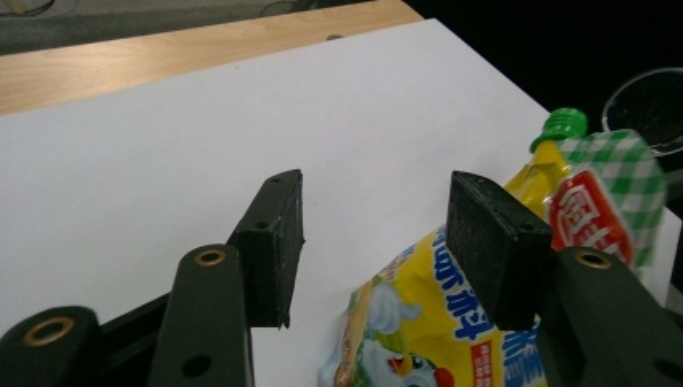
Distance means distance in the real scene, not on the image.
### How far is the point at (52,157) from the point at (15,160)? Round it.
2 centimetres

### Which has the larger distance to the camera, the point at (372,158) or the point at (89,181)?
the point at (372,158)

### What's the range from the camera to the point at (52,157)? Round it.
25 centimetres

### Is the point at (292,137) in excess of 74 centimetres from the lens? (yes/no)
no

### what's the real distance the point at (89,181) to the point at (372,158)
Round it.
24 centimetres

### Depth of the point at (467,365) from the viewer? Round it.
15 centimetres

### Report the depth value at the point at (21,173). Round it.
23 centimetres

